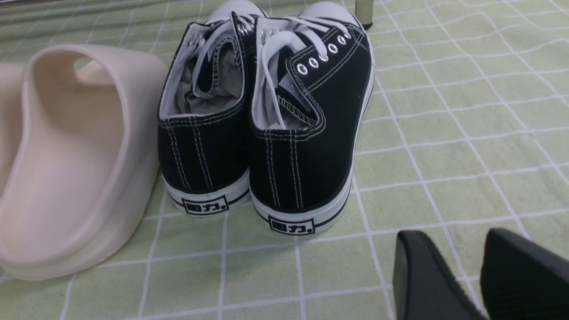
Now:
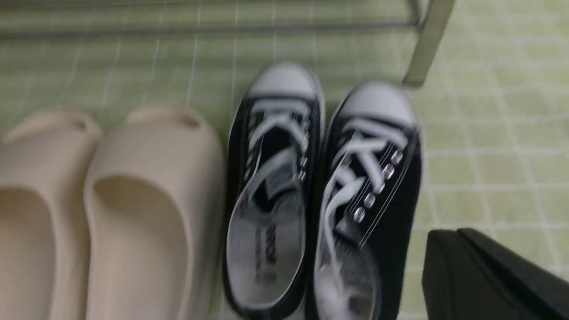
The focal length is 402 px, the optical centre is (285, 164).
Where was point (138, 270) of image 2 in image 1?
[70, 146]
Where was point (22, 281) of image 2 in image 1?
out of view
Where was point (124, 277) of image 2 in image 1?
[53, 149]
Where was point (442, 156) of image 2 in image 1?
[394, 63]
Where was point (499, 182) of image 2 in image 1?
[452, 71]
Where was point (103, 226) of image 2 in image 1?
[34, 88]
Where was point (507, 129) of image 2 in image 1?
[454, 42]
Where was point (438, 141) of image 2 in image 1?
[388, 56]
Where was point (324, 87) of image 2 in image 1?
hidden
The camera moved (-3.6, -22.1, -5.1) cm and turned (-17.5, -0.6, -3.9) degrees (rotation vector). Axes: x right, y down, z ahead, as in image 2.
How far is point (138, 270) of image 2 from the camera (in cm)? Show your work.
Match in image 1: (70, 146)
Lens distortion: small
With the camera's turn undone = (70, 146) rotated by (17.5, 0.6, 3.9) degrees = (67, 2)
Disparity in y = 2 - 270 = -268 px
Pixels from centre = 2 - 164 = -162 px
Depth = (focal length * move down - pixels from centre * move ahead) / disparity = (402 * (-22.1) - (-162) * (-5.1)) / (-268) = (-8884.2 - 826.2) / (-268) = -9710.4 / (-268) = 36.2 cm
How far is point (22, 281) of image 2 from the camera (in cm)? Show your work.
Match in image 1: out of view, so can't triangulate
Depth by eye: about 36.9 cm
